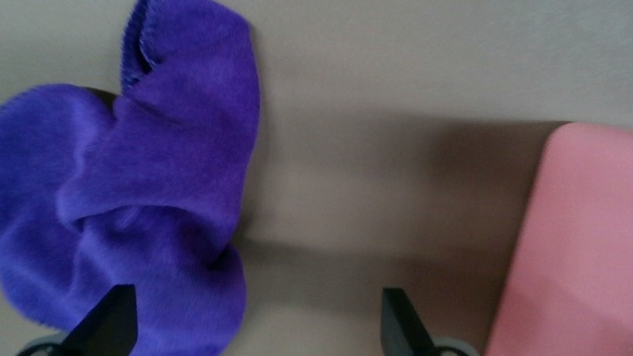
How far are the gripper fingertips from the cloth located at 105,196? -> 75 mm
